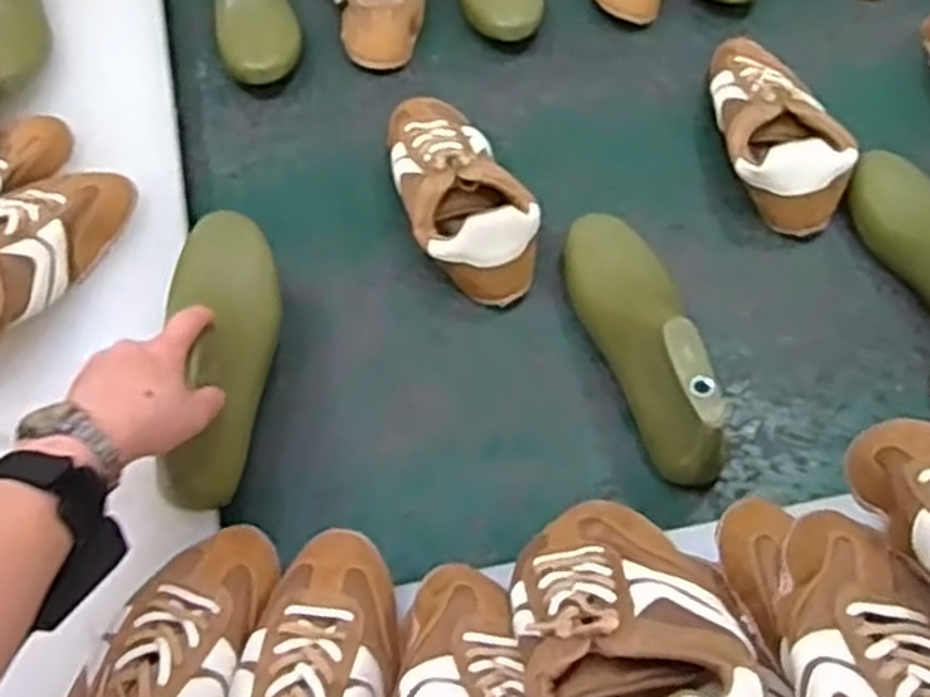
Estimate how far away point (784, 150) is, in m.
0.79
